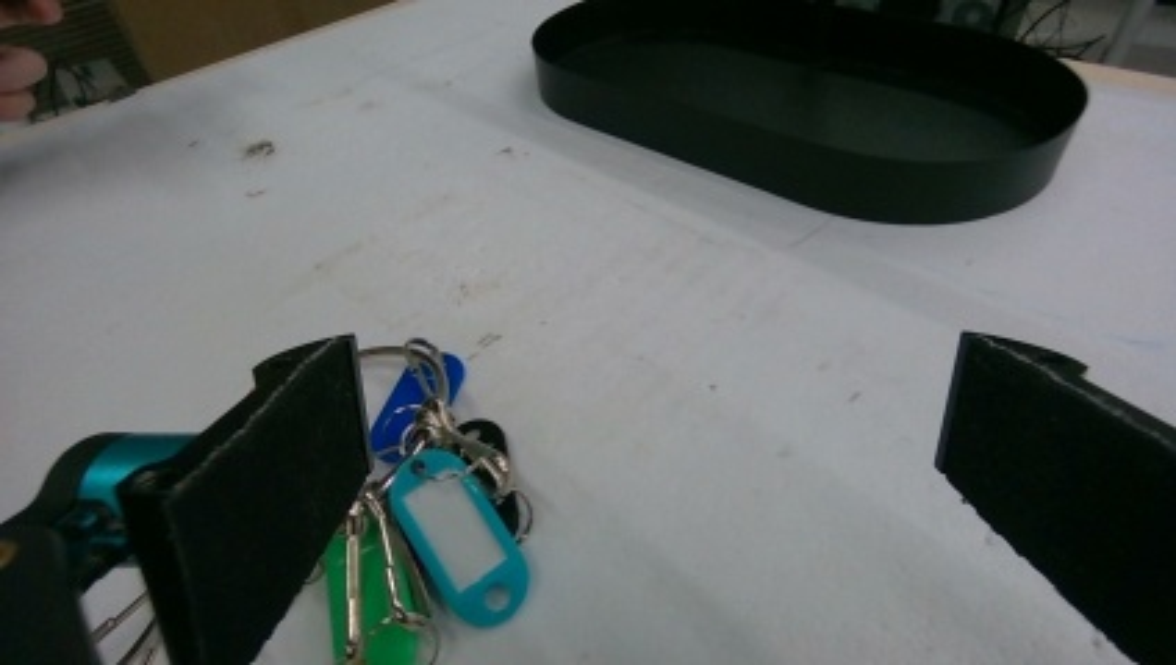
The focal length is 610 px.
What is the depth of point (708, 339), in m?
0.21
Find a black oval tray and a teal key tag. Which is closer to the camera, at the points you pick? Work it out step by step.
Black oval tray: pixel (888, 117), depth ≈ 31.5 cm
Teal key tag: pixel (464, 544), depth ≈ 15.4 cm
Depths: 15.4 < 31.5
Answer: teal key tag
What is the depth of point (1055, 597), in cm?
14.4
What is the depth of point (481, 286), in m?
0.25
